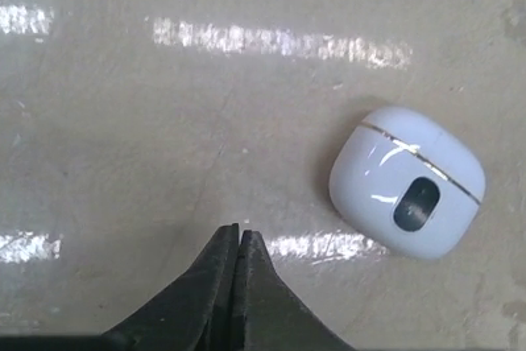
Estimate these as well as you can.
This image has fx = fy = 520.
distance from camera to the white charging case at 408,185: 17 cm
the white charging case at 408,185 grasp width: 5 cm
